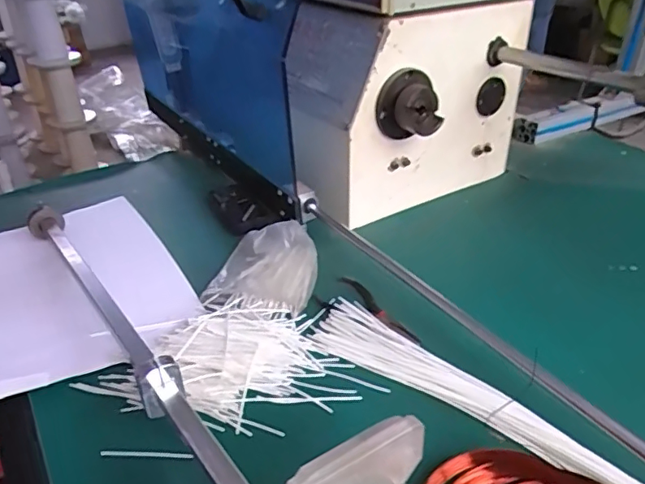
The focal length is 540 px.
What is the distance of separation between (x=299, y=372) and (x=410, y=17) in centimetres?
43.6

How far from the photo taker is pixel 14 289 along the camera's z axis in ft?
2.156

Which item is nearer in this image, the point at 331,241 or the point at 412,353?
the point at 412,353

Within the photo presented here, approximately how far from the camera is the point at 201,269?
82.2cm

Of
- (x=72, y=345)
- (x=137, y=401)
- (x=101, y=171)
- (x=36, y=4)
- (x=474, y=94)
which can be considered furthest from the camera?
(x=36, y=4)

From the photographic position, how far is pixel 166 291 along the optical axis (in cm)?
83.9

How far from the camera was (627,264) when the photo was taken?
0.660 m

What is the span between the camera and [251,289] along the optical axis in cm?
61.2

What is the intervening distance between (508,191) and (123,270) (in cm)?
61.0

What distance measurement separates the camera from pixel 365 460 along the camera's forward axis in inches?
11.93

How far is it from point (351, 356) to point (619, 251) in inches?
15.75

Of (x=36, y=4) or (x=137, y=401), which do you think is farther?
(x=36, y=4)

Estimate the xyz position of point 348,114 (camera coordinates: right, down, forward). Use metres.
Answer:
(0.032, -0.157, 0.666)

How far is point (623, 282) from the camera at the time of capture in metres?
0.632

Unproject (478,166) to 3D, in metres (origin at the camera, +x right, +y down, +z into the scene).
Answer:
(0.243, -0.117, 0.837)

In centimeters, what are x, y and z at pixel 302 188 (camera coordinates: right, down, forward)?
(-2.6, -6.9, 70.3)

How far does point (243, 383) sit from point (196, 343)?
2.65 inches

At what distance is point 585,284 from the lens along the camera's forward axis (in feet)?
2.050

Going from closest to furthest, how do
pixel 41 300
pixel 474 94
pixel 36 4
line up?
1. pixel 41 300
2. pixel 474 94
3. pixel 36 4

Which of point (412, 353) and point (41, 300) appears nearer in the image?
point (412, 353)

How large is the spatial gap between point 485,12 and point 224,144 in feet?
1.440

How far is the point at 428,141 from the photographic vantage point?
0.749 m

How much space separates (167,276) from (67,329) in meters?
0.266
